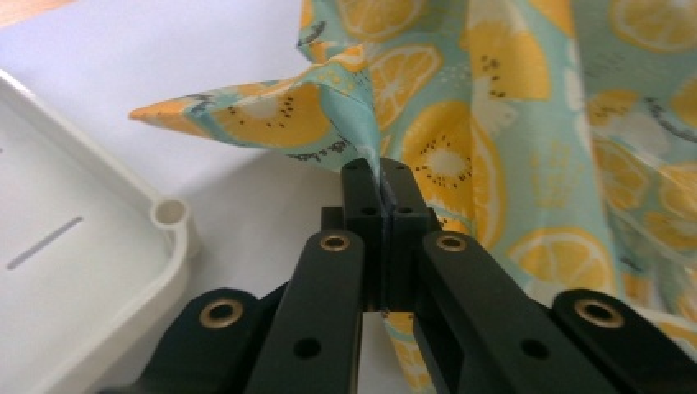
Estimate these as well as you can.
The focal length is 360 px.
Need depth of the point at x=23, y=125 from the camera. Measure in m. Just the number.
0.202

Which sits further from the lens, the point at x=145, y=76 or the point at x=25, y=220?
point at x=145, y=76

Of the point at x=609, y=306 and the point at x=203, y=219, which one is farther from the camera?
point at x=203, y=219

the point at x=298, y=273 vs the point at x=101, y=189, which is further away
point at x=101, y=189

